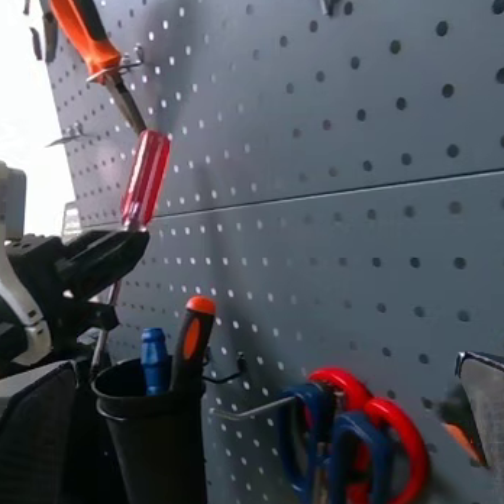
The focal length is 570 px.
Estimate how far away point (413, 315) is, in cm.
28.0
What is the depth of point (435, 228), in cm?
25.5
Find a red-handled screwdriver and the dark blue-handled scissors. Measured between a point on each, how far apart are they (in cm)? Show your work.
Red-handled screwdriver: pixel (202, 309), depth ≈ 40.6 cm
Dark blue-handled scissors: pixel (320, 436), depth ≈ 33.2 cm
Offset in the image plane ≈ 10.4 cm
Depth offset = 40.6 − 33.2 = 7.4 cm
Distance = √(offset in the image plane² + depth offset²) = √(10.4² + 7.4²) = 12.8 cm
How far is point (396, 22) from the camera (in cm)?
24.1
